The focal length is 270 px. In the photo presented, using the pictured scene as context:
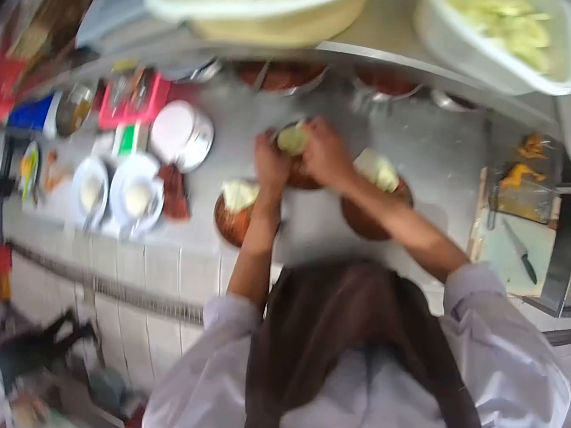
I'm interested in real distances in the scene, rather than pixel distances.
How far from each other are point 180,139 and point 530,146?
104.1 cm

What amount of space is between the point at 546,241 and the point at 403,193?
562 mm

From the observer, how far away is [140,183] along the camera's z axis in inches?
27.58

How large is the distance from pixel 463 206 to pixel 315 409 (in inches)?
26.37

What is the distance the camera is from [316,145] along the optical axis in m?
0.46

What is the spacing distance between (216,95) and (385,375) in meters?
0.79

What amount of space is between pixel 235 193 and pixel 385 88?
0.45 metres

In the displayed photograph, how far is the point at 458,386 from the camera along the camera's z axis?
0.508 feet

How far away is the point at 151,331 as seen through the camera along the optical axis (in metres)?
1.75

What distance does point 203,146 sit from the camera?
70.0 cm

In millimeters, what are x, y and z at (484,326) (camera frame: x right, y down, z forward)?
(198, 114, 202)

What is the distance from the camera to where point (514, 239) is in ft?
1.94

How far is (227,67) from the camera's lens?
73.5 centimetres

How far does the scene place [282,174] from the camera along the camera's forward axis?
55.5cm

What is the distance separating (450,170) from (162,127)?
0.80 meters

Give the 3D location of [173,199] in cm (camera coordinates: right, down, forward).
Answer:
(-32.2, -4.5, 72.6)

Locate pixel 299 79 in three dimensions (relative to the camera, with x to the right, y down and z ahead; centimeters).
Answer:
(2.0, -33.5, 61.4)

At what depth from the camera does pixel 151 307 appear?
1792 mm
